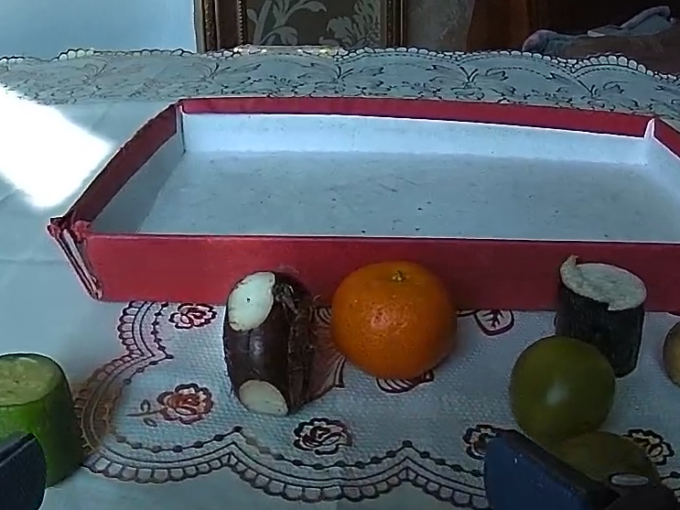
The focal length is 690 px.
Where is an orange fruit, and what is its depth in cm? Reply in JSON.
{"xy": [393, 319], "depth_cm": 21.5}
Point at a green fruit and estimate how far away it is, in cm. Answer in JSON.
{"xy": [560, 385], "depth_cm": 18.4}
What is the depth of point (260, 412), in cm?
21.4
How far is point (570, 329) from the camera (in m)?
0.223
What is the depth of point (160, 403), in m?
0.222
